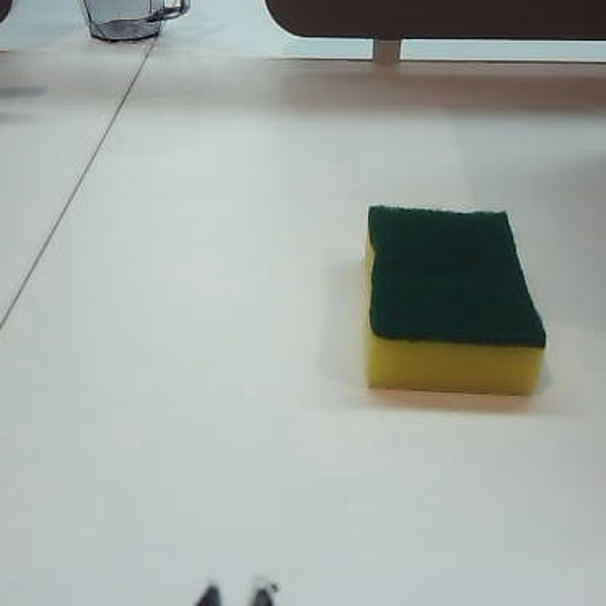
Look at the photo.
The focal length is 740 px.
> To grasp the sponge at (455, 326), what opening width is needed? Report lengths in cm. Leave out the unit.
6.7
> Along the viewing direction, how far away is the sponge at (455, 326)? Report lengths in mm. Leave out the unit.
299
